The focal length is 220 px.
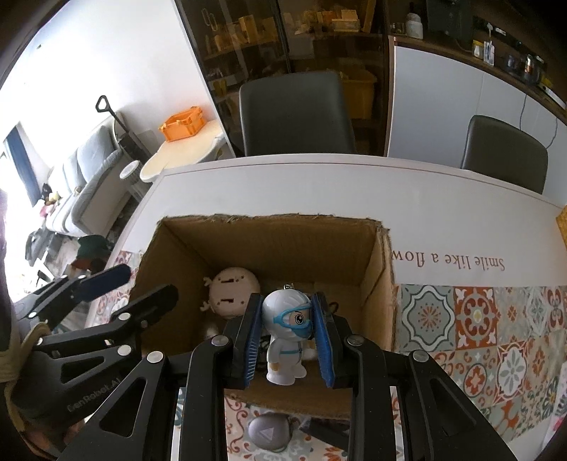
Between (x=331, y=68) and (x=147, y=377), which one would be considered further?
(x=331, y=68)

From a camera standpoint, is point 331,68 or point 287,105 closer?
point 287,105

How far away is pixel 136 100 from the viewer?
1.170 metres

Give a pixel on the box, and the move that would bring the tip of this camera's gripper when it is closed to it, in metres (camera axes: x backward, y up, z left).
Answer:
[269,218], offset (-0.067, 0.060, 0.017)

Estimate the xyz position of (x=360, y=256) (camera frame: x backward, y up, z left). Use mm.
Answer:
(-221, -13, -78)

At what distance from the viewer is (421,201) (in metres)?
0.352

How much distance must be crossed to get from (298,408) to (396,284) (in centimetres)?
23.3

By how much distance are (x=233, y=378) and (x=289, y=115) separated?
0.785 m

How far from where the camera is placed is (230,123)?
3.400ft

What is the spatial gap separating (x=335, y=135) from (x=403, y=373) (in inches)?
30.27

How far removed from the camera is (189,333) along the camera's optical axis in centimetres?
26.6

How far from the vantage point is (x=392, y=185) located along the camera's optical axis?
38.4 centimetres

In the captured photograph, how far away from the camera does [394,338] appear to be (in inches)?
4.76

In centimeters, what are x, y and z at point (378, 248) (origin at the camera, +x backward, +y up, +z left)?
(-17.3, -0.4, -7.7)

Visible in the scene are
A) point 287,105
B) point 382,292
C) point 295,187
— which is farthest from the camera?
point 287,105

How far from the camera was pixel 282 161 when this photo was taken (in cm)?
47.8

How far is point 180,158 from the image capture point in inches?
43.42

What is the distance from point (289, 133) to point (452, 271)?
670 mm
